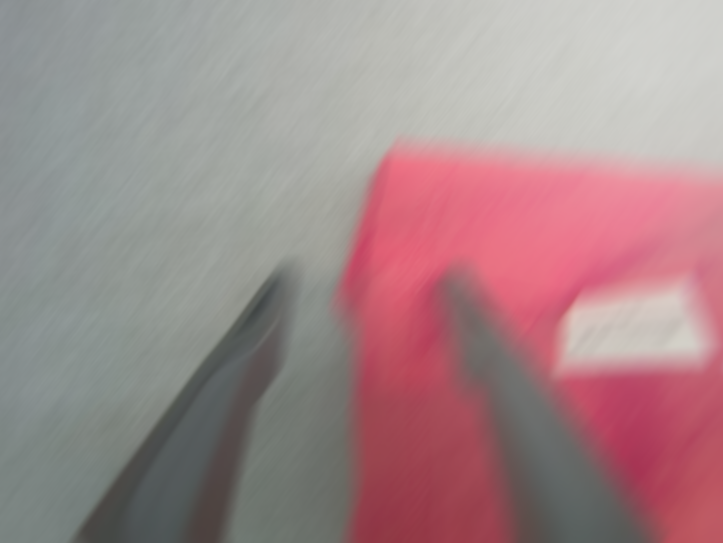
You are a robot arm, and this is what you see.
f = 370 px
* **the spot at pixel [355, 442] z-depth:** 0.11 m
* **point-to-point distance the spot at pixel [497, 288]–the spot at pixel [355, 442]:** 0.06 m
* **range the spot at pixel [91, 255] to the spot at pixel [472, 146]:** 0.12 m
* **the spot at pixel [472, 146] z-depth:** 0.11 m
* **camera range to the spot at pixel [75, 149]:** 0.11 m
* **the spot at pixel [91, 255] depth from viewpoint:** 0.11 m
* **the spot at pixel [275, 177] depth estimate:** 0.11 m
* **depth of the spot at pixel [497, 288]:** 0.11 m
